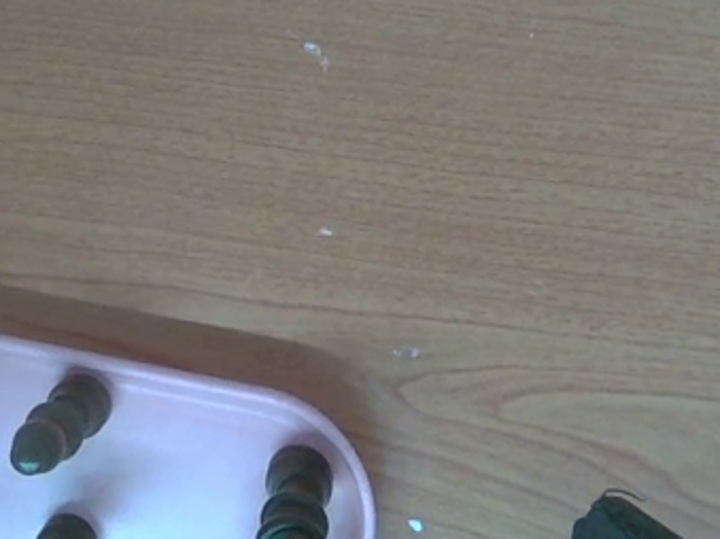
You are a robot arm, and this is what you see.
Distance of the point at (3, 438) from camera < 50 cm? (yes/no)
yes

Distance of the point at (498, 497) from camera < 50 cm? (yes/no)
yes

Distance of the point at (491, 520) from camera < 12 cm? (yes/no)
no

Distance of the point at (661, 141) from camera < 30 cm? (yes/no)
yes

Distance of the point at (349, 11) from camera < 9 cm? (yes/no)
no

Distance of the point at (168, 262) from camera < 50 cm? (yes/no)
yes

